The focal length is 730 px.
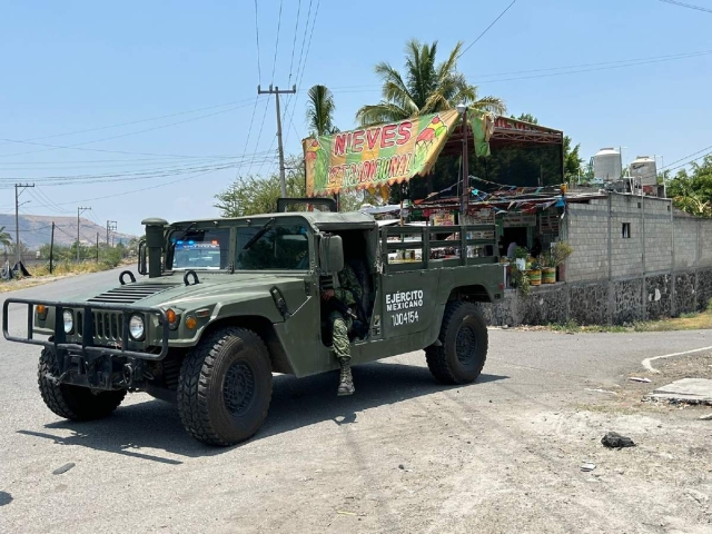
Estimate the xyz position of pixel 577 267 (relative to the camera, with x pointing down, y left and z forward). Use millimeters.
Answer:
(14, -5742, 18781)

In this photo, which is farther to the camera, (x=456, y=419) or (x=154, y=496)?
(x=456, y=419)

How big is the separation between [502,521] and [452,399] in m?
3.44

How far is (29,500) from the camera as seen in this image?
15.7 ft

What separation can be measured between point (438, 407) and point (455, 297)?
1939 millimetres

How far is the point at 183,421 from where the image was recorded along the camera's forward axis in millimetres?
5715

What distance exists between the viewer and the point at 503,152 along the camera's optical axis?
21.4 meters

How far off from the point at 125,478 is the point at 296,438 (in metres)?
1.51

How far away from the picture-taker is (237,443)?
5934 mm

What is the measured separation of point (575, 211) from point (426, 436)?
13.6m

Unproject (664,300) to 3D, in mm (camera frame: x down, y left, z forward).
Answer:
(1112, -10119, 23797)

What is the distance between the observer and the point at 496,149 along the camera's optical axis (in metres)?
21.4

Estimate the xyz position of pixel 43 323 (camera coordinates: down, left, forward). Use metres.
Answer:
(0.50, 2.77, 6.43)

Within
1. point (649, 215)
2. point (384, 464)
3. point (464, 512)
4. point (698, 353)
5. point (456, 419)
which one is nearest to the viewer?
point (464, 512)

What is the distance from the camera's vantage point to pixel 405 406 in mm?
7352

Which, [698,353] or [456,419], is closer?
[456,419]

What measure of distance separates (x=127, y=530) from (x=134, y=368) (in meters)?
1.67

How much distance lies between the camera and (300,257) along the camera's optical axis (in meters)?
6.83

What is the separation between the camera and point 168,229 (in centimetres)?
765

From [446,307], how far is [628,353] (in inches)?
176

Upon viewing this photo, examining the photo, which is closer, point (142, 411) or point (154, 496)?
point (154, 496)

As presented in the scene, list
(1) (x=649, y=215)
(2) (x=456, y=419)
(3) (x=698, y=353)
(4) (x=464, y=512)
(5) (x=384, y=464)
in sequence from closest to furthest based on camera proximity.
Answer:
(4) (x=464, y=512) < (5) (x=384, y=464) < (2) (x=456, y=419) < (3) (x=698, y=353) < (1) (x=649, y=215)

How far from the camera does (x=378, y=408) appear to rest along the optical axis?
23.8 ft
